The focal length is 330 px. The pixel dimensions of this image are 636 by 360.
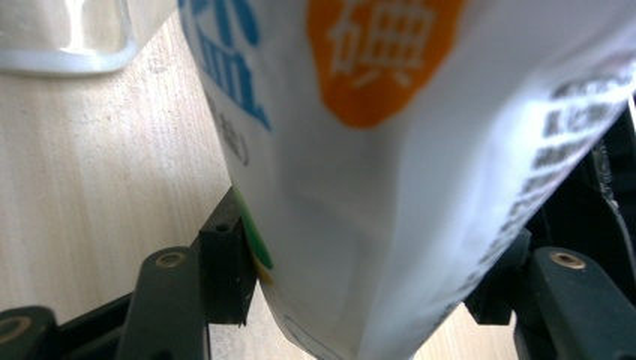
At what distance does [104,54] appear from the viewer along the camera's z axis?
0.12 meters

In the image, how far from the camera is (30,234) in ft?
0.33

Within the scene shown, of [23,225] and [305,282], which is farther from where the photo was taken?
[23,225]

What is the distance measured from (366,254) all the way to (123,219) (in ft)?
0.34

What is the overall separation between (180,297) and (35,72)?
0.10m

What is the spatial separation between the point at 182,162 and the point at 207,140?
0.056ft

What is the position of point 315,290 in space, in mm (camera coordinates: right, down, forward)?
(0, 22, 64)

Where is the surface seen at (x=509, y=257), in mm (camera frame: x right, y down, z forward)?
(43, 17, 73)

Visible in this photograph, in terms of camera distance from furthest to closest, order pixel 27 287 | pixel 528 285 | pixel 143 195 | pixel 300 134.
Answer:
pixel 143 195 → pixel 27 287 → pixel 528 285 → pixel 300 134

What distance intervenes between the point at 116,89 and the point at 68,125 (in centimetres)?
2.3

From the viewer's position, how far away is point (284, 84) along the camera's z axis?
0.04m

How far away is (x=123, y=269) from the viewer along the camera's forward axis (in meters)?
0.12

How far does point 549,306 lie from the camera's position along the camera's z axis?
5.8cm

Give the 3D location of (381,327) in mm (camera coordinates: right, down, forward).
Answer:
(13, 30, 66)

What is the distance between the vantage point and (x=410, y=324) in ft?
0.22

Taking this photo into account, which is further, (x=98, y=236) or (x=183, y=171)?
(x=183, y=171)

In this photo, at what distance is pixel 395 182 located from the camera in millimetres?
44

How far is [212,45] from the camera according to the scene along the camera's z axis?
0.04 m

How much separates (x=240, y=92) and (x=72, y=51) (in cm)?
11.1

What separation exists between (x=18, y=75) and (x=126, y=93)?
0.03 metres

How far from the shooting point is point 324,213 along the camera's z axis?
51mm

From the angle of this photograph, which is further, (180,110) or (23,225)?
(180,110)

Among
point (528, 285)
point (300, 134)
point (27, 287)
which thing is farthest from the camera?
point (27, 287)
